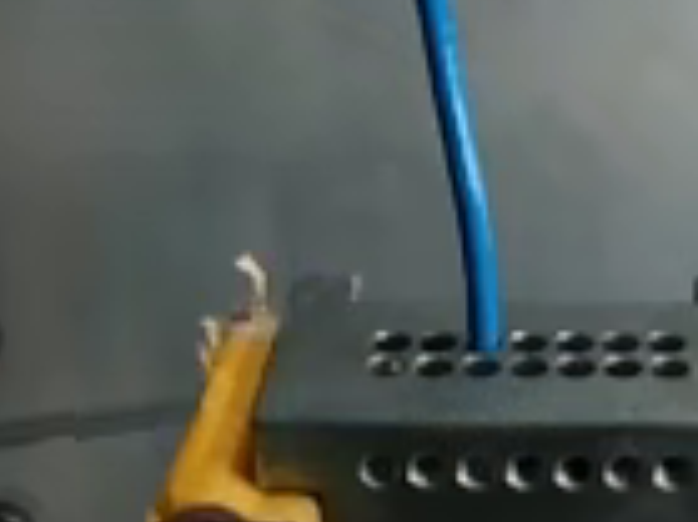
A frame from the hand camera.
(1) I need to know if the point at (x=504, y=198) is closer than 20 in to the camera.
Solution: yes
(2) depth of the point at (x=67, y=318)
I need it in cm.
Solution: 22.6 cm
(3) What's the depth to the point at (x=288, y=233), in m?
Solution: 0.222 m
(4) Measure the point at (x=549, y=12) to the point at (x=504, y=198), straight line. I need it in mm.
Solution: 28 mm
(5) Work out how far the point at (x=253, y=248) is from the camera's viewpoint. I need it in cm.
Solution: 22.3 cm
